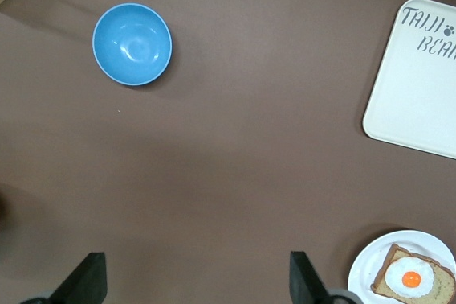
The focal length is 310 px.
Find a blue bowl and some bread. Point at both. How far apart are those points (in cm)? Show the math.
Blue bowl: at (131, 35), depth ~ 55.2 cm
Bread: at (436, 301), depth ~ 59.7 cm
Gap in the image plane ~ 76.1 cm
Depth gap = 59.7 - 55.2 = 4.5 cm
Total distance = sqrt(gap in the image plane**2 + depth gap**2) = sqrt(76.1**2 + 4.5**2) = 76.2 cm
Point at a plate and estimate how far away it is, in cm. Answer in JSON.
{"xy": [417, 241], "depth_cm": 62.3}
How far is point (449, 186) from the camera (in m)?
0.626
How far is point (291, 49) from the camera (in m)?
0.576
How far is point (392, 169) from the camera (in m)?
0.619
